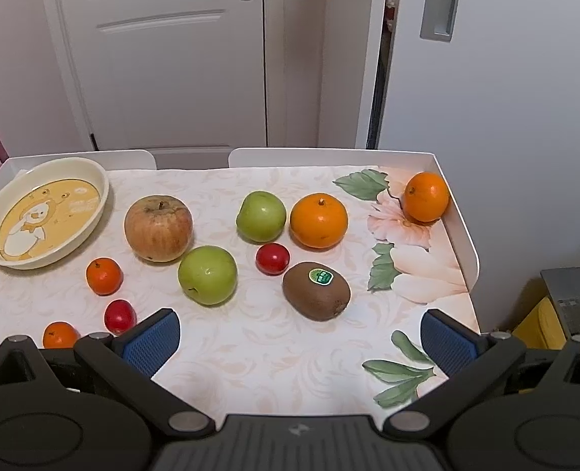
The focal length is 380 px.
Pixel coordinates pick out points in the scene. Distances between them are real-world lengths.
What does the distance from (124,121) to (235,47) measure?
56.1cm

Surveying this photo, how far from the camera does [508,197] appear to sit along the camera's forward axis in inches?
24.63

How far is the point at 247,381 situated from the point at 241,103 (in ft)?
3.971

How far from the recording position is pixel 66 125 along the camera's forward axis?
128.7cm

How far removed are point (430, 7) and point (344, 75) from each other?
0.271 m

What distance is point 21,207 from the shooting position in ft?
1.433

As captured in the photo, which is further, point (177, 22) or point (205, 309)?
point (177, 22)

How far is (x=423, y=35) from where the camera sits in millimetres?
420

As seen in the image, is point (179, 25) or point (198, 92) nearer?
point (179, 25)

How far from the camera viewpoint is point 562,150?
21.23 inches

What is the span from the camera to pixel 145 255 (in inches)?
14.29

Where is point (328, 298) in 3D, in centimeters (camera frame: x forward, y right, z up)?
(32.4, 3.3, -5.5)

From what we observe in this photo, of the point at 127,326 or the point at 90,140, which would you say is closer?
the point at 127,326

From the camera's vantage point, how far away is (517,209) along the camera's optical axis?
2.133 feet

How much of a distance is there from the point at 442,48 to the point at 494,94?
4.61 inches

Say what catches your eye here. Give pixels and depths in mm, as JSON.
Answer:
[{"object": "kiwi", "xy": [316, 290], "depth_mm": 326}, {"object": "plate", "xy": [46, 213], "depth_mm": 431}]

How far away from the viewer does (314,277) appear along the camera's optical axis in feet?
1.093

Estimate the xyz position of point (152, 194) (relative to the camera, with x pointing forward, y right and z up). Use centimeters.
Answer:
(46.4, -17.9, 5.3)
